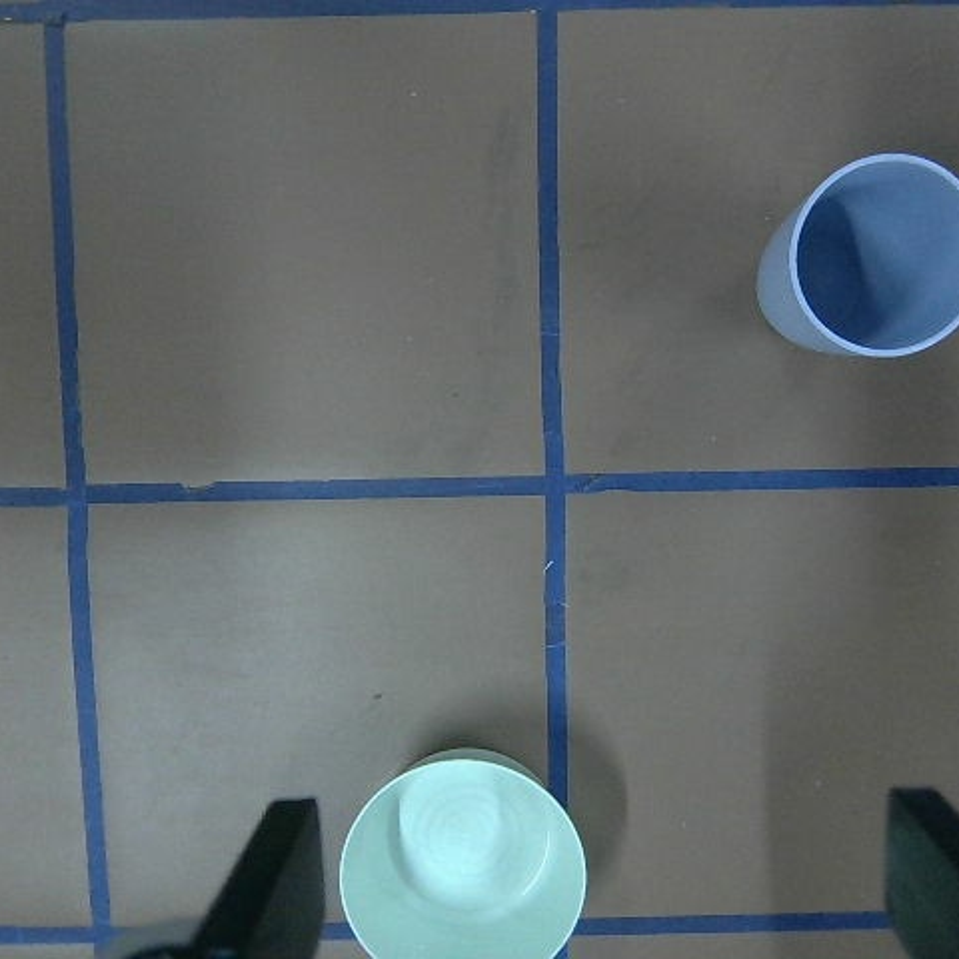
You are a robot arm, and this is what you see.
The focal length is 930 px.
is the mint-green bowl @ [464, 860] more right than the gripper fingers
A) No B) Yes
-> A
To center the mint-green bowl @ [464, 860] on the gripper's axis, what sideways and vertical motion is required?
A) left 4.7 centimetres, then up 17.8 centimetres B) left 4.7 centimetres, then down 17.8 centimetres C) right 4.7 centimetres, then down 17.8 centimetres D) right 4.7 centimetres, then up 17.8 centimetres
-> B
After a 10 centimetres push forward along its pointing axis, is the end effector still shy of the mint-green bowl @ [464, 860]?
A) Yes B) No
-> A
